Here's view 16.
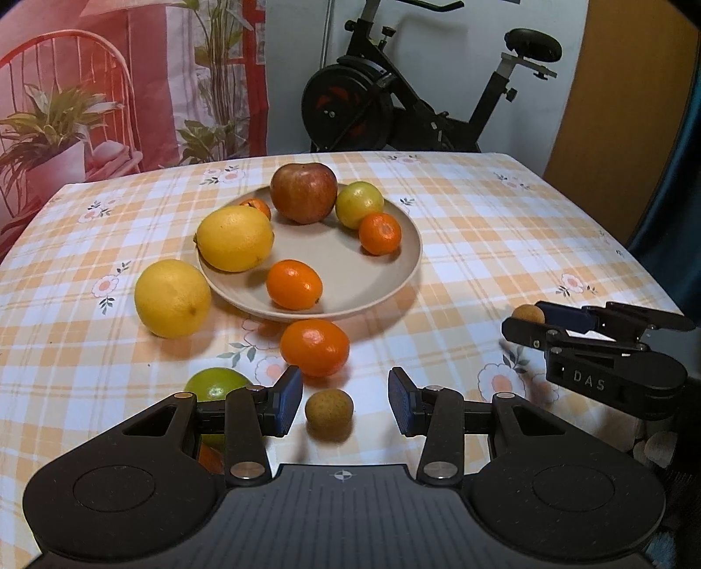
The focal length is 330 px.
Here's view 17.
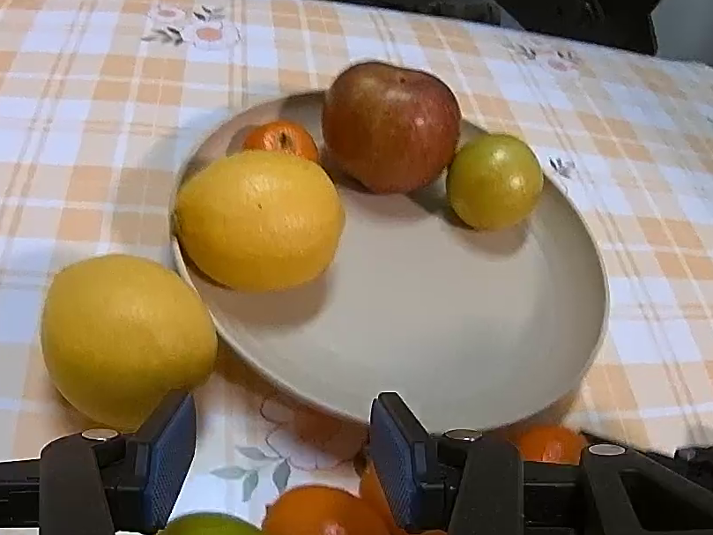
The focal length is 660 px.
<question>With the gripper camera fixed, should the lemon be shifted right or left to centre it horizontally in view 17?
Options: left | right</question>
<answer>right</answer>
